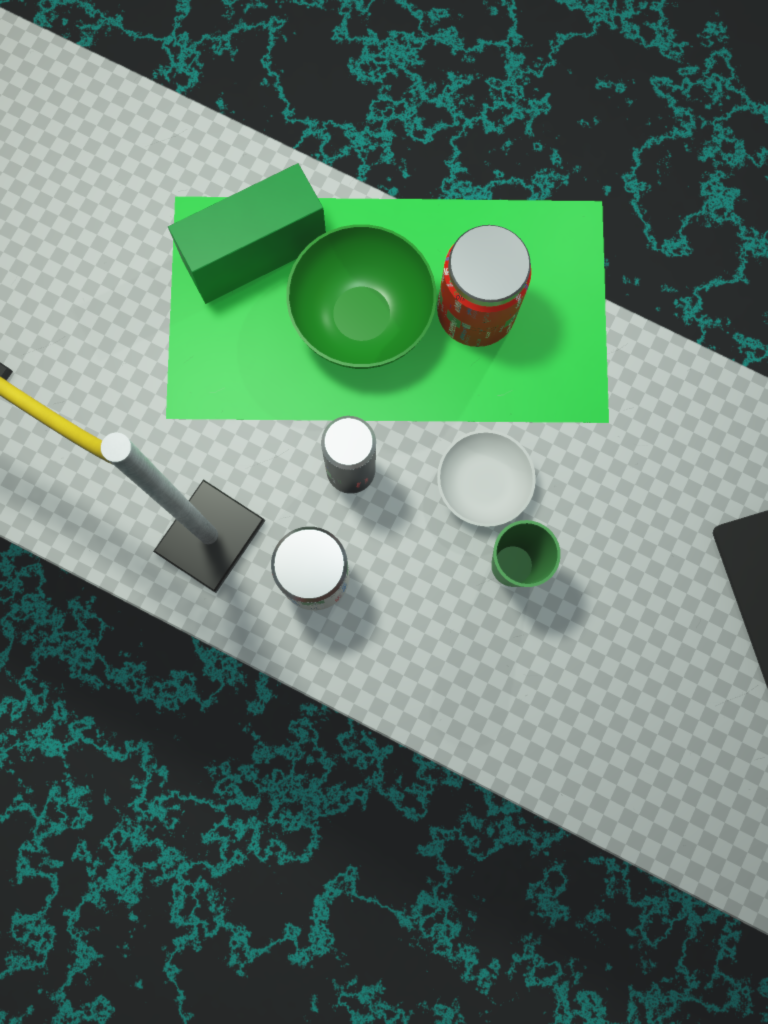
how far away is the block at (249, 232) from the camera in this shot
A) 106.8 cm B) 998.7 cm C) 474.1 cm D) 225.1 cm
A) 106.8 cm
What's the camera depth reading for the can at (311, 568)?
A) 12.4 cm B) 99.2 cm C) 24.7 cm D) 49.5 cm
B) 99.2 cm
In this picture, how far from the camera is the cup at (525, 554)?
A) 50.9 cm B) 110.4 cm C) 23.4 cm
B) 110.4 cm
is the spot at pixel (737, 359) nearer to camera compared to the spot at pixel (510, 659)
A) Yes B) No
B) No
For this image, determine the depth of the jar at (483, 285).
A) 46.3 cm B) 101.8 cm
B) 101.8 cm
Which is nearer in depth, the spot at pixel (284, 193) or the spot at pixel (605, 229)?
A) the spot at pixel (605, 229) B) the spot at pixel (284, 193)
B) the spot at pixel (284, 193)
